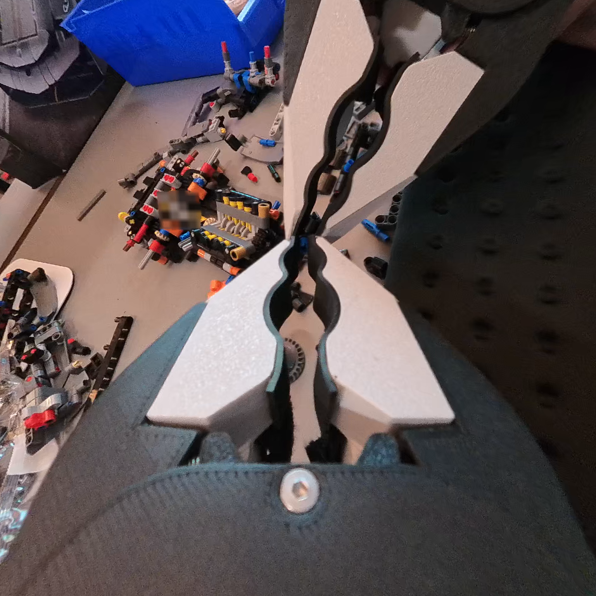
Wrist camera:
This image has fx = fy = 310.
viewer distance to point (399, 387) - 7.1cm.
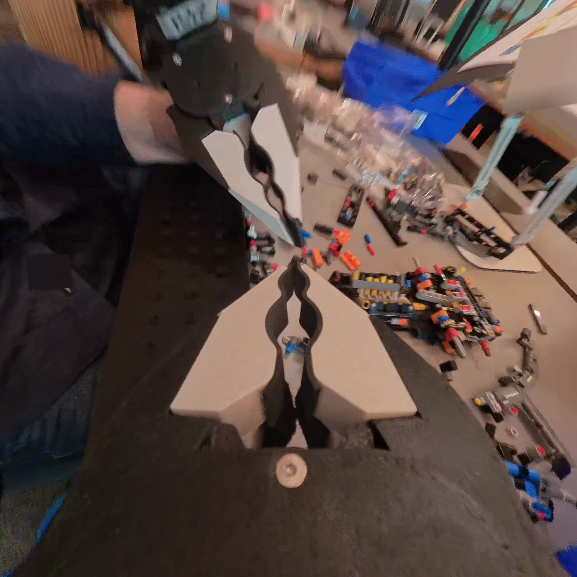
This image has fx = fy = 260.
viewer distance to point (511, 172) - 190.8cm.
